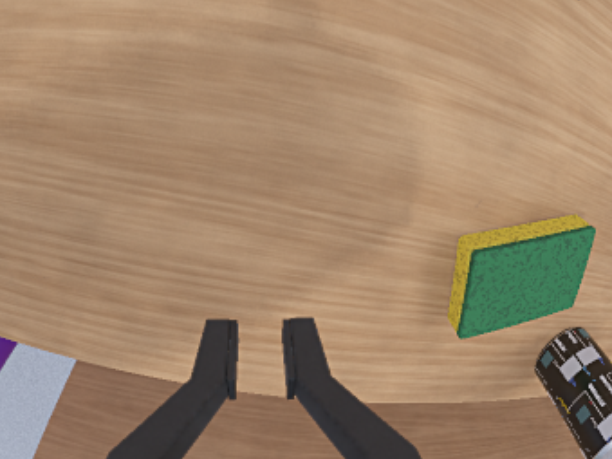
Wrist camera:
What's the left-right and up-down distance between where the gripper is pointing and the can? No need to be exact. 26 cm right / 12 cm down
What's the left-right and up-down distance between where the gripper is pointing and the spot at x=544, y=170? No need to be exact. 18 cm right / 4 cm up
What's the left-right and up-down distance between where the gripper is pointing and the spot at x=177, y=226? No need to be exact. 5 cm left / 0 cm up
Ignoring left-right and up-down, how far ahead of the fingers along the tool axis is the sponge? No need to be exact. 6 cm
